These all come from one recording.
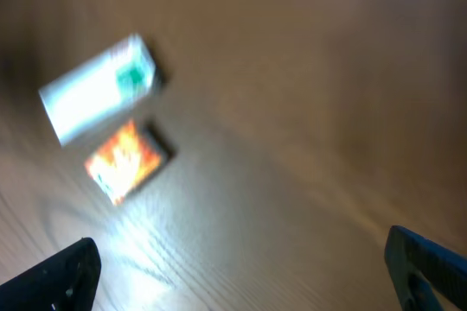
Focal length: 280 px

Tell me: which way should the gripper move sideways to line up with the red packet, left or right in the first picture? left
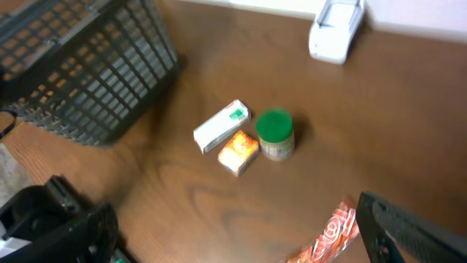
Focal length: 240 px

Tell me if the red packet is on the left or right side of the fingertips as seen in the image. right
